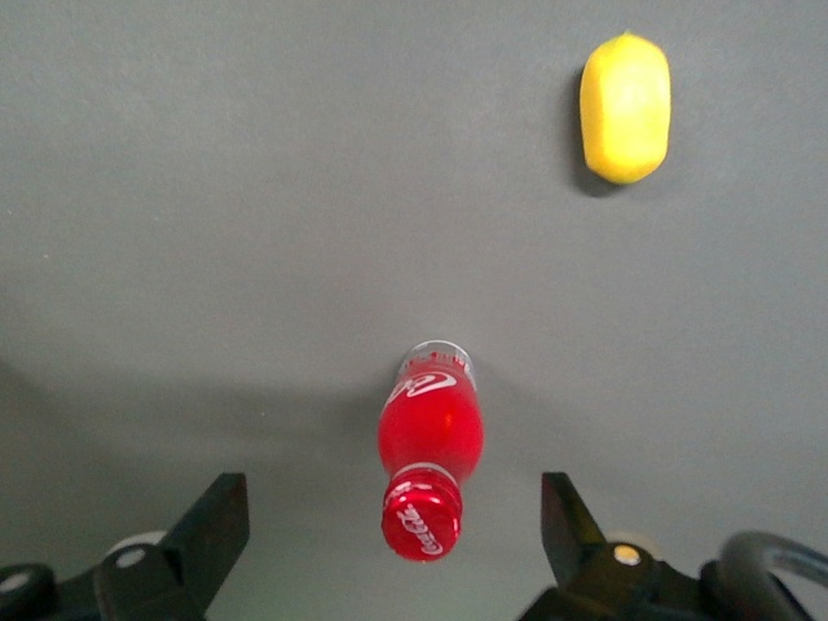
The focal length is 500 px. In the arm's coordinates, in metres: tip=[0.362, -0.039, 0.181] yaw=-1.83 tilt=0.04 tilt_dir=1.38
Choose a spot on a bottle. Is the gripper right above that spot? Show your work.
Bottle: pixel (428, 446)
Spot straight below the gripper: (406, 407)
Error right in the image ≈ 0.011 m
Error up in the image ≈ -0.006 m
Image right, in the arm's axes = (cos(yaw), sin(yaw)) = (cos(-1.83), sin(-1.83)) = (-0.256, -0.967)
Image up, in the arm's axes = (-sin(yaw), cos(yaw)) = (0.967, -0.256)
Move = error right · image right + error up · image up = 0.011 · (-0.256, -0.967) + (-0.006) · (0.967, -0.256) = (-0.009, -0.009) m
New position = tip + move = (0.362, -0.039) + (-0.009, -0.009) = (0.353, -0.048) m
Length of the move = √((-0.009)² + (-0.009)²) = 0.013 m
Lined up (within 0.02 m)? 0.013 < 0.02, so yes
